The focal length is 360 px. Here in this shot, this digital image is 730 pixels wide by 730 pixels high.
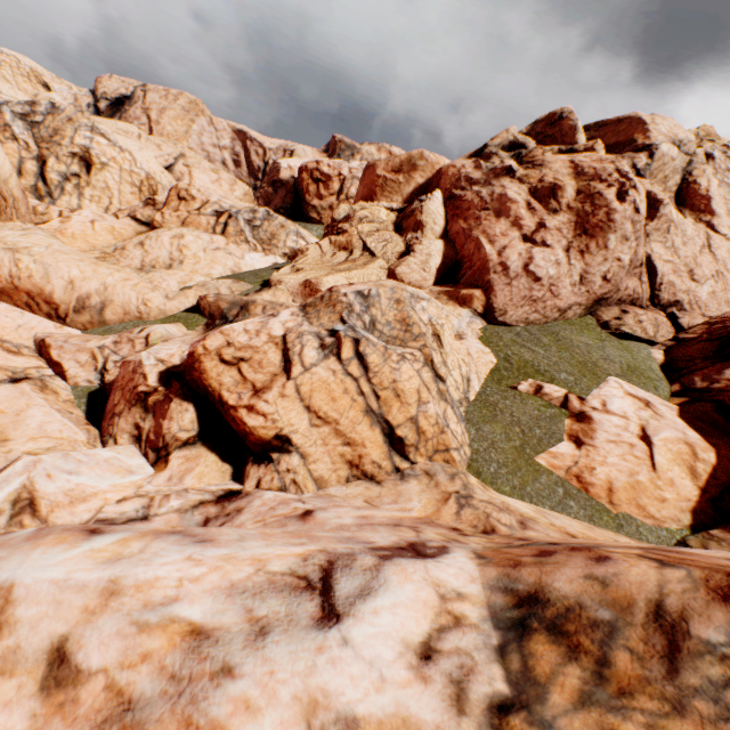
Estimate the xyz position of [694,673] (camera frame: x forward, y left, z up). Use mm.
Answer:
(2162, -1949, -1828)

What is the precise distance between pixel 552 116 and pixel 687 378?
1295cm

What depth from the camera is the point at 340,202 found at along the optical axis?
6781 cm

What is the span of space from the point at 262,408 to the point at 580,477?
679cm

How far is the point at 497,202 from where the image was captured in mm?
13008

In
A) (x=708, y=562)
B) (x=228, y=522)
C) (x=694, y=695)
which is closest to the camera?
(x=694, y=695)

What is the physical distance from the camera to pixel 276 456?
22.4 ft

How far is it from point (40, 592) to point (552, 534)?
616 cm

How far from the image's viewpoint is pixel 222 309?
10.6 m

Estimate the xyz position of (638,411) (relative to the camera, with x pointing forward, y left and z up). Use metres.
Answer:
(8.84, -6.61, -1.12)

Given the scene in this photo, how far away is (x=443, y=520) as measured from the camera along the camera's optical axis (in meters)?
5.91

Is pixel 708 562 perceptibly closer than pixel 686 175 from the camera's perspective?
Yes

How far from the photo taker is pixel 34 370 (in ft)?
28.2

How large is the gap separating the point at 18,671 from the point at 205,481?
188 inches

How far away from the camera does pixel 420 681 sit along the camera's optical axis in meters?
2.23

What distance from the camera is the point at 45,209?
28000mm

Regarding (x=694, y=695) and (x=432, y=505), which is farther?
(x=432, y=505)

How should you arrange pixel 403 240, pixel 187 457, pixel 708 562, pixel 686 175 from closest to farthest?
pixel 708 562 → pixel 187 457 → pixel 403 240 → pixel 686 175

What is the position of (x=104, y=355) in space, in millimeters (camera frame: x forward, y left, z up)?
(9203, 6572, 244)

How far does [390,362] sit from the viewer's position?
24.6 feet

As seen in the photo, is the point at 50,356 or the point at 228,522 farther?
the point at 50,356

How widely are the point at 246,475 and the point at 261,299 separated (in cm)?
594

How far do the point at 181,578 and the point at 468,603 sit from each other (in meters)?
2.13
